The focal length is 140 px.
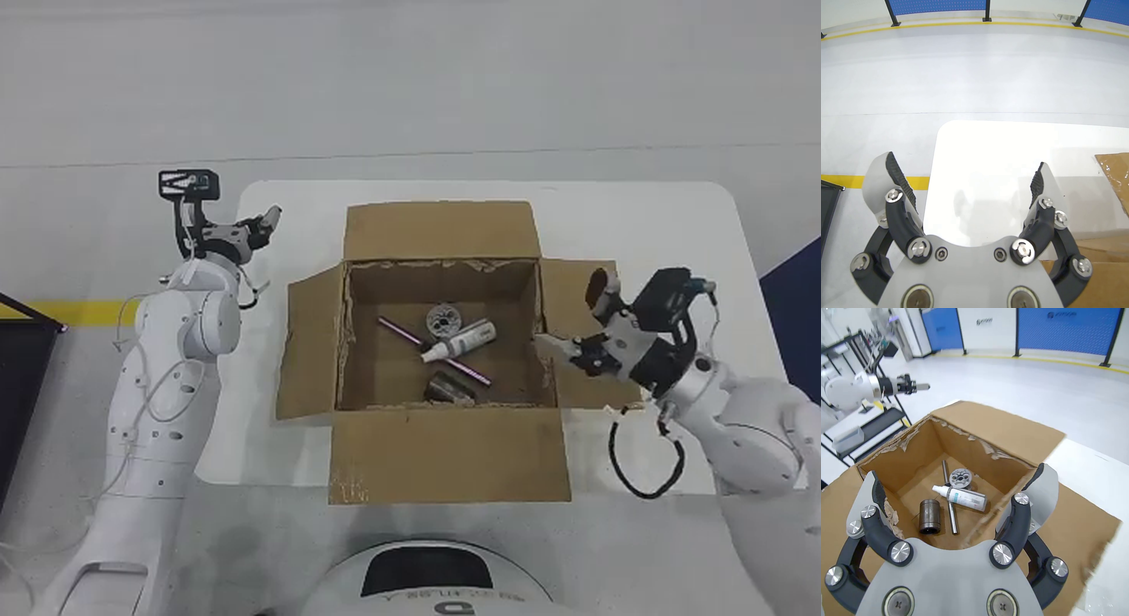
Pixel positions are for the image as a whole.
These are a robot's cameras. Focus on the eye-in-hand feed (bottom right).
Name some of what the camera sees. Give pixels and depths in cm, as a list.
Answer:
- round metal disc (960, 477): 36.6 cm
- dark metal cylinder (928, 517): 31.4 cm
- thin metal rod (952, 518): 33.6 cm
- white bottle (965, 498): 33.4 cm
- open cardboard box (1012, 433): 28.3 cm
- black rack (874, 424): 125.2 cm

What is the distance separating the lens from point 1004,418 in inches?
12.46

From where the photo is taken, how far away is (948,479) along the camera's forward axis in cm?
40.1

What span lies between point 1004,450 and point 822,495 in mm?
373

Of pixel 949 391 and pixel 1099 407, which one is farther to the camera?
pixel 949 391

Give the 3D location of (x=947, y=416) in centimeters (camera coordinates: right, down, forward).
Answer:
(-7.4, -11.4, 34.9)

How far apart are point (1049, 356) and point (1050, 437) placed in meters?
3.10

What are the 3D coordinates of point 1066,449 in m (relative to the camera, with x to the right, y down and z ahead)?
(0.266, -0.034, 0.438)

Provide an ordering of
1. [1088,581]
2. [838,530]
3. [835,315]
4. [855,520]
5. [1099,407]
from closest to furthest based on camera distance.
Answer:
[855,520] → [1088,581] → [838,530] → [1099,407] → [835,315]

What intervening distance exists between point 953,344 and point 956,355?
0.31 metres

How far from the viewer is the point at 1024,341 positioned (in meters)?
2.46

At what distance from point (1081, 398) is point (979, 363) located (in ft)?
6.87

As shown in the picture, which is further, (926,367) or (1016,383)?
(926,367)

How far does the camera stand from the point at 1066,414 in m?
1.51

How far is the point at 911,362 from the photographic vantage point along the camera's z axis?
12.582ft

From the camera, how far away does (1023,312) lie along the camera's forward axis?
2.13m

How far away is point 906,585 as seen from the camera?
1.87 inches

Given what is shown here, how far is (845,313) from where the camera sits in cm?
258.8
